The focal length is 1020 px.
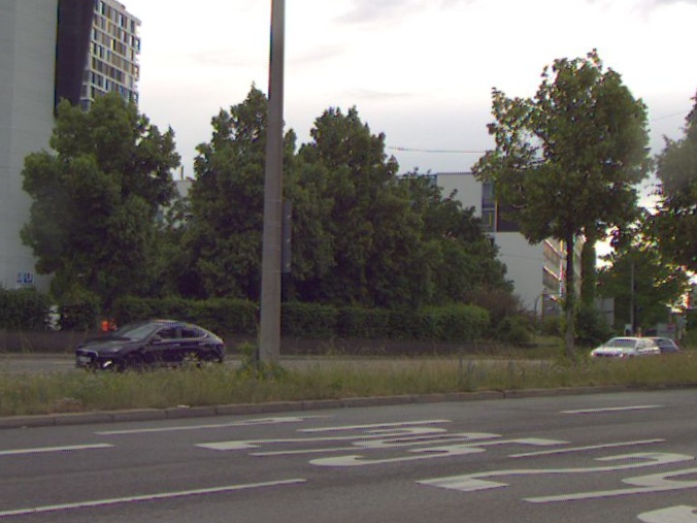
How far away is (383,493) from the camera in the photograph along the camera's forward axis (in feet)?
27.9

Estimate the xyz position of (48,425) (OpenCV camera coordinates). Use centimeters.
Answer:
(-414, 217, 1355)

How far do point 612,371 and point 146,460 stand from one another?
18519 mm

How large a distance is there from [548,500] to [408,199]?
2405 inches

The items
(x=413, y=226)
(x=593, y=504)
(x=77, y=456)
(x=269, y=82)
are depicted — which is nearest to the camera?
(x=593, y=504)

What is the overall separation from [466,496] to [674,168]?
101ft

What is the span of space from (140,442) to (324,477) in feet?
10.8

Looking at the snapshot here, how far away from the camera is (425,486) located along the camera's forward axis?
8.84 m

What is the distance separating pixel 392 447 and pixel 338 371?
7981 mm

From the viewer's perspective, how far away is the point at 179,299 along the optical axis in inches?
1760

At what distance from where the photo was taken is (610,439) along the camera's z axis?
1276 centimetres

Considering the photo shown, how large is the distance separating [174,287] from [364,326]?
10741mm

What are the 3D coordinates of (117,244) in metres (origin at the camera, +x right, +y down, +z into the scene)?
(-9.66, -0.68, 41.46)

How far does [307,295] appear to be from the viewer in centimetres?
6259

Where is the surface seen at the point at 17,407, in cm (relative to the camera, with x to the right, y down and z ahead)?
(-473, 201, 1395)

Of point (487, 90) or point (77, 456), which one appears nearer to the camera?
point (77, 456)

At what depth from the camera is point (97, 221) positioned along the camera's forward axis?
137ft

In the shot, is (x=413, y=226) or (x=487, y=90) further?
(x=413, y=226)

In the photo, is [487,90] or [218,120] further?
[218,120]

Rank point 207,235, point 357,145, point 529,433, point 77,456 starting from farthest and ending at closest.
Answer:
point 357,145, point 207,235, point 529,433, point 77,456

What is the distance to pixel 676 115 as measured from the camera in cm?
3746

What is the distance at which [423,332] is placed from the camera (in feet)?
202

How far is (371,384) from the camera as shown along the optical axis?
20239 millimetres
